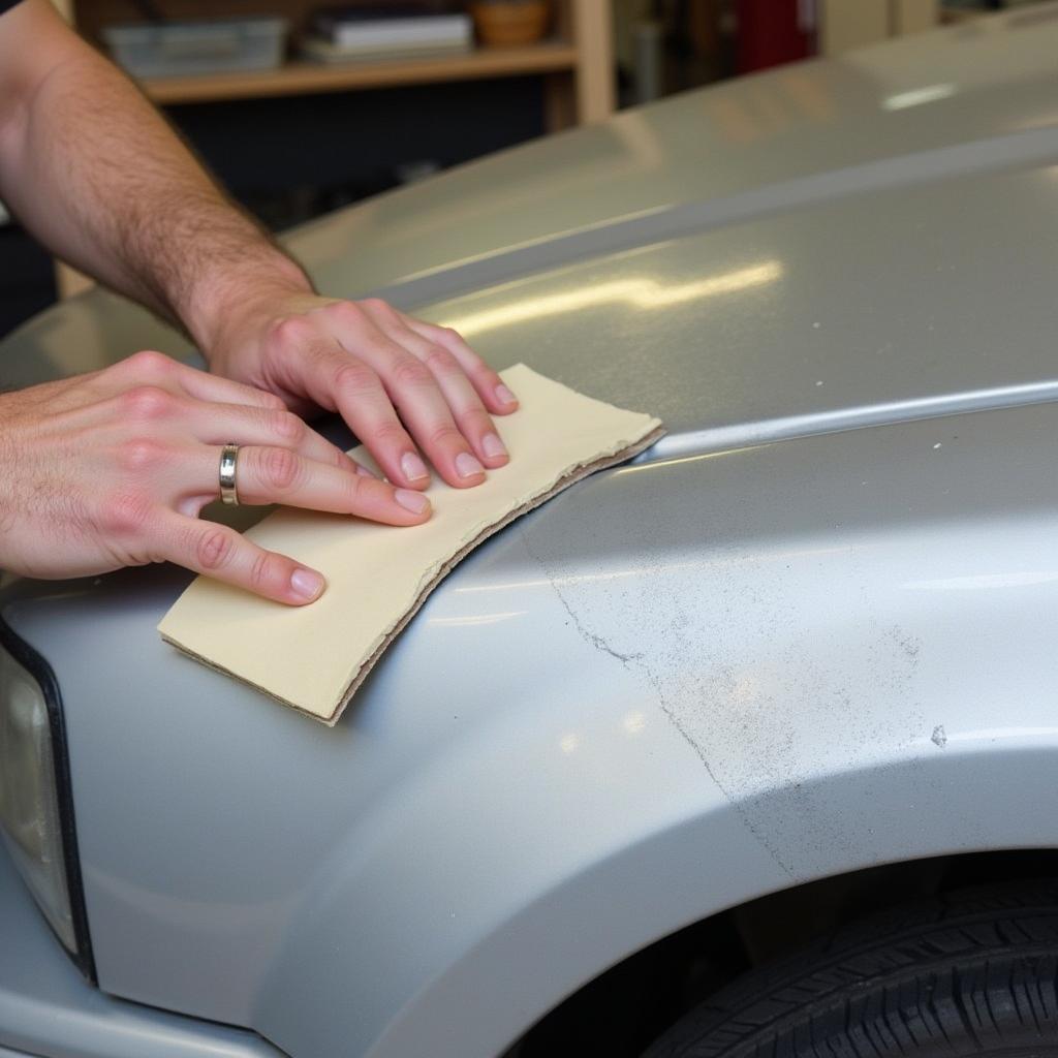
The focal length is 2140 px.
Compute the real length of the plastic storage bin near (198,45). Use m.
0.31 metres
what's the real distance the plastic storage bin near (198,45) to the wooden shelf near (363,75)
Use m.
0.30 metres
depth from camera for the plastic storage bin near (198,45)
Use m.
3.83 metres
